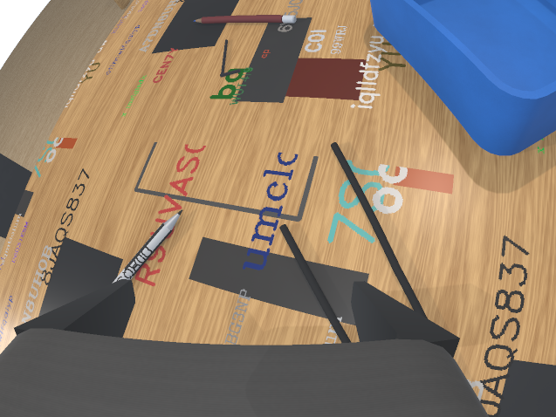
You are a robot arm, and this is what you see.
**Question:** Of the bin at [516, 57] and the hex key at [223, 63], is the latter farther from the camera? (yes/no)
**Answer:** Yes

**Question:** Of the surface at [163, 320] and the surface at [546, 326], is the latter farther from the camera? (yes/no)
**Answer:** No

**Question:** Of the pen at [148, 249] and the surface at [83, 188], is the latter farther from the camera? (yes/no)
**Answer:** Yes

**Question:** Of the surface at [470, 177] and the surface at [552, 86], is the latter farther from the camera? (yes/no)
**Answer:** No

